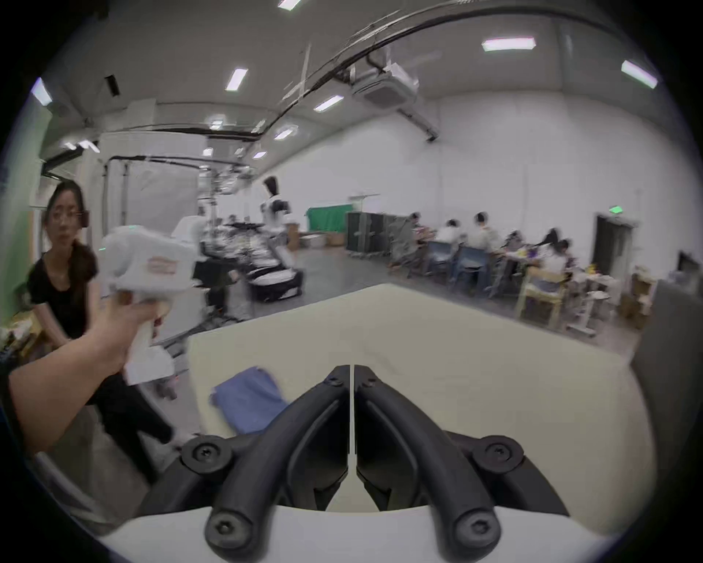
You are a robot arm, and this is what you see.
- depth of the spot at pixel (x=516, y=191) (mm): 3914
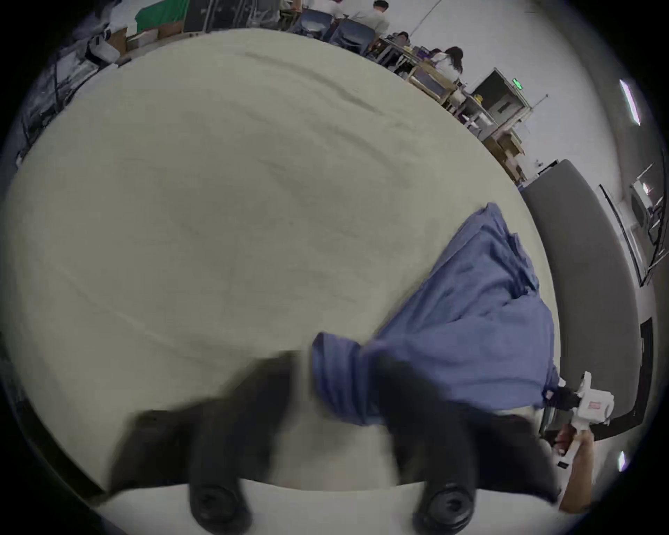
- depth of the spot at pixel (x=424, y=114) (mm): 501
